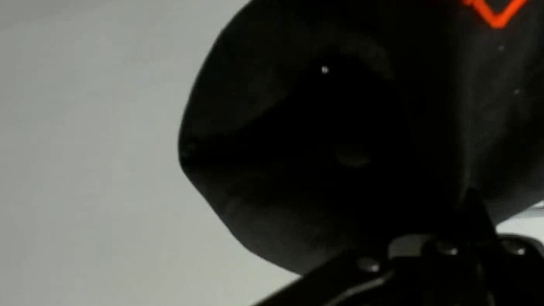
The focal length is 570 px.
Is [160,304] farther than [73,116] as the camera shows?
No

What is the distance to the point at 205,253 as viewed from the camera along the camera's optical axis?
83.4 cm

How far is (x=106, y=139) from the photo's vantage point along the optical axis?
0.963 m

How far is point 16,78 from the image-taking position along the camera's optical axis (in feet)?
3.538

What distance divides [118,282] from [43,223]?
0.182 m

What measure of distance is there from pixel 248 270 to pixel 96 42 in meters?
0.490

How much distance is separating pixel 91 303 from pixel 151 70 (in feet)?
1.234

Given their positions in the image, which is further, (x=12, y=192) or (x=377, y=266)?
(x=12, y=192)

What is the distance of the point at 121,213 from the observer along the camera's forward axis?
3.003 ft

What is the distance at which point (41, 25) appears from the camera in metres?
1.082

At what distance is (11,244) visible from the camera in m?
0.994

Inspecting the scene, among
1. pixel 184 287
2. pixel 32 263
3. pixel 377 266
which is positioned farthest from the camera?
pixel 32 263

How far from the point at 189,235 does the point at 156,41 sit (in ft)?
1.086

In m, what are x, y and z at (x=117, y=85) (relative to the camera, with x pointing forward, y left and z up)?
(0.979, 0.249, 0.109)

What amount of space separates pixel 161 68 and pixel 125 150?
144mm

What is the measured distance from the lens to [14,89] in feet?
3.522

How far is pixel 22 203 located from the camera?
1.005 m

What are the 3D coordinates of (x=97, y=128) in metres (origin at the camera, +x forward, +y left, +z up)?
(0.976, 0.280, 0.039)

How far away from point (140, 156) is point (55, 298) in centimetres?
25.9

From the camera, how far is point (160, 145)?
0.913 metres

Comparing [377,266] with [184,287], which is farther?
[184,287]

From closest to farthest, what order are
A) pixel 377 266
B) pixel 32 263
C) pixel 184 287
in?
pixel 377 266 → pixel 184 287 → pixel 32 263

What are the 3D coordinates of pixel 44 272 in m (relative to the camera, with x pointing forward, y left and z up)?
(0.953, 0.357, -0.192)
